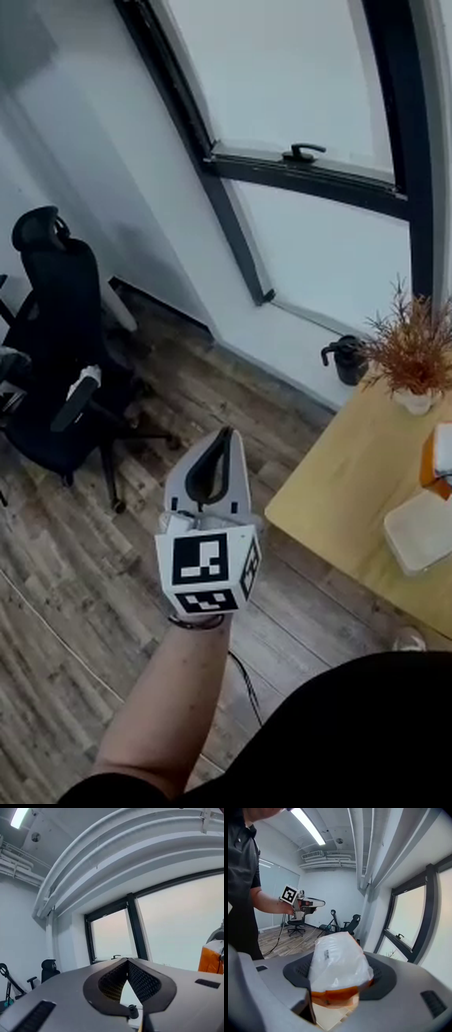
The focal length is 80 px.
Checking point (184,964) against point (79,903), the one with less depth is point (184,964).
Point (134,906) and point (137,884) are 10.9 inches apart.
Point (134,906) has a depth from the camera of 36.6 inches.
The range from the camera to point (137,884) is 32.1 inches.
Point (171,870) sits 22.8 inches from the camera.
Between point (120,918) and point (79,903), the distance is 26.7 inches.
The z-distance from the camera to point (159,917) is 32.6 inches.
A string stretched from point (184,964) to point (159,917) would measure 26.4 inches.
